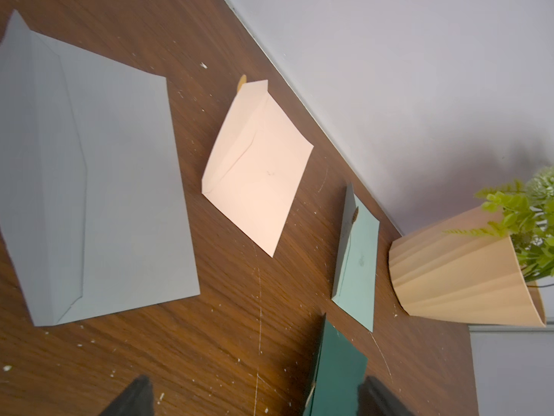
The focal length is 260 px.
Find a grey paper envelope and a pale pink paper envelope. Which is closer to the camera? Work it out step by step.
Grey paper envelope: pixel (69, 114), depth ≈ 21.0 cm
Pale pink paper envelope: pixel (259, 155), depth ≈ 34.3 cm
Depths: 21.0 < 34.3
Closer: grey paper envelope
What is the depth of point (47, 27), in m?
0.216
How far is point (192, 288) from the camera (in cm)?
24.1
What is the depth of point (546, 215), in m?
0.313
